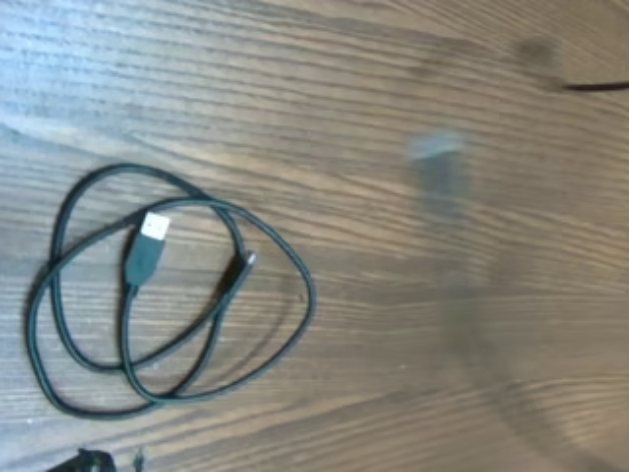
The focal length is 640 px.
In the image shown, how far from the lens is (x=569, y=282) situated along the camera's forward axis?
600mm

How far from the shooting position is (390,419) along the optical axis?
507 mm

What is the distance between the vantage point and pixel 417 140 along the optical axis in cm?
47.6

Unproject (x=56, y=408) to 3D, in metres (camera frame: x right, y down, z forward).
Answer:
(-0.139, 0.095, 0.380)

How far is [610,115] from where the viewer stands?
591mm

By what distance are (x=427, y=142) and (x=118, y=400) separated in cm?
27.3

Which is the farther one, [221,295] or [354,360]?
[354,360]

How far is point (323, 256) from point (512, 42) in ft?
0.785

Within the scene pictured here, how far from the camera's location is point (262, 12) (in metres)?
0.402

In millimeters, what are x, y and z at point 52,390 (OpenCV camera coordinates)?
(-140, 85, 377)

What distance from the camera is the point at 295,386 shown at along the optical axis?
457 millimetres

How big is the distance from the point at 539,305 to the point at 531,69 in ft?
0.715

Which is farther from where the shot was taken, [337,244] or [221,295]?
[337,244]

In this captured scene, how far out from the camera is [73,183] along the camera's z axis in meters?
0.367

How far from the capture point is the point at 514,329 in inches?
22.40

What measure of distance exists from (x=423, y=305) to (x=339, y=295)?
0.082 meters

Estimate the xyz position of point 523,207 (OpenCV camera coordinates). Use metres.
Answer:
(0.186, -0.026, 0.548)

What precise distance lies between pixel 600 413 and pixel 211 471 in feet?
1.497

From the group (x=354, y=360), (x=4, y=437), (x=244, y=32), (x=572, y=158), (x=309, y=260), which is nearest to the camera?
(x=4, y=437)

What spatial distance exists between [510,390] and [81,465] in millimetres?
544

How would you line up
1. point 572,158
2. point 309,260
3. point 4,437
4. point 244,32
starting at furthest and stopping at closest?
point 572,158 → point 309,260 → point 244,32 → point 4,437

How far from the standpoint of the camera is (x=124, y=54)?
368 millimetres

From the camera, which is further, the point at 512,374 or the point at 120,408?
the point at 512,374
